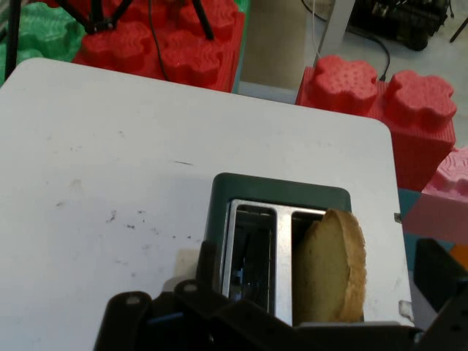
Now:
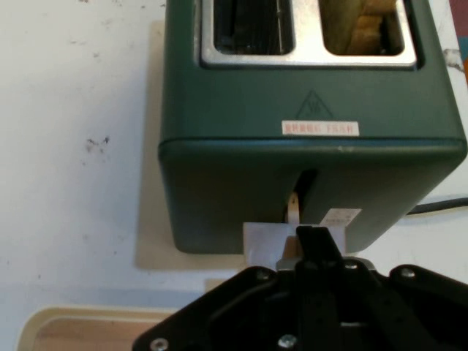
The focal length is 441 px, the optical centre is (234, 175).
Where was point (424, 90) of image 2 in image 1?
out of view
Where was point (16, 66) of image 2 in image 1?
[72, 277]
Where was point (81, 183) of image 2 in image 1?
out of view
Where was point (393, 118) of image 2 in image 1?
out of view
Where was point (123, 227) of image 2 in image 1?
out of view
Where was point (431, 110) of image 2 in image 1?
out of view
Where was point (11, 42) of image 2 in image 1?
[72, 257]
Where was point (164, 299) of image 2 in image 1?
out of view
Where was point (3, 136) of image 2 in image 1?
[52, 339]
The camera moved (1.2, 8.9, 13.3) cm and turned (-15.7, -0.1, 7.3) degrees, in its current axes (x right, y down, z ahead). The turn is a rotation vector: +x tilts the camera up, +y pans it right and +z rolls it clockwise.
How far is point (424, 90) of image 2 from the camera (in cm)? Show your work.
Match in image 1: out of view, so can't triangulate
Depth by eye ≈ 18.4 cm
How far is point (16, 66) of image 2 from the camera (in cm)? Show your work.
Match in image 1: (72, 277)
Lens distortion: small
Corrected for the turn = (72, 277) rotated by (15.7, 0.1, -7.3) degrees = (84, 174)
Disparity in y = 174 − 66 = 108 px
Pixels from centre = 174 − 175 = -1 px
Depth = (focal length × move down − pixels from centre × move ahead) ÷ disparity = (441 × 8.9 − (-1) × 13.3) ÷ 108 = (3924.9 − (-13.3)) ÷ 108 = 3938.2 ÷ 108 = 36.5 cm
